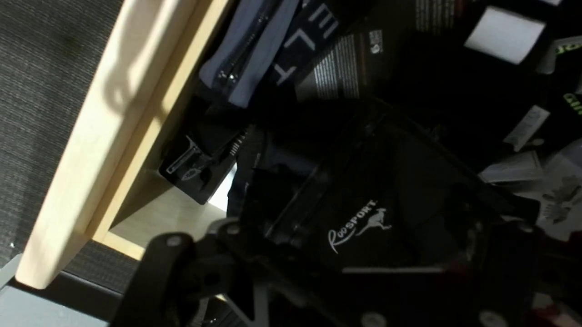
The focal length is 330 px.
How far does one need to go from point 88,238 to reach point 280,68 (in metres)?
0.173

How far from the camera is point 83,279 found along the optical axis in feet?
3.507

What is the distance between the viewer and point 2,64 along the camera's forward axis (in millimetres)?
811

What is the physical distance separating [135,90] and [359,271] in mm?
125

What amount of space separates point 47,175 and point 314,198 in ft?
3.230

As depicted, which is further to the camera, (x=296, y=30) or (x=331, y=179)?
(x=331, y=179)

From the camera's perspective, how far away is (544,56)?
19.0 centimetres

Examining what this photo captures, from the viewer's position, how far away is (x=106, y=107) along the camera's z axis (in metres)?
0.155

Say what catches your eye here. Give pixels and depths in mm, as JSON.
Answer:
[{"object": "black pouch", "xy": [409, 182], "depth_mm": 205}]

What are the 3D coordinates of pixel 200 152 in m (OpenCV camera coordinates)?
(-0.071, -0.009, 0.254)

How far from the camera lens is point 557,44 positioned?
19.0 centimetres

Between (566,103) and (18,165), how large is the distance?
116.7 cm

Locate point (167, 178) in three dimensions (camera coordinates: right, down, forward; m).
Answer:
(-0.108, 0.012, 0.287)

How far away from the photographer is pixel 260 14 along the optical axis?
177mm

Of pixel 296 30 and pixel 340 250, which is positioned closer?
pixel 296 30

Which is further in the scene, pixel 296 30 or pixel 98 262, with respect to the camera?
pixel 98 262

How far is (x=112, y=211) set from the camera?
0.212 metres

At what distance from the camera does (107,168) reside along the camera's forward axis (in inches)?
7.15
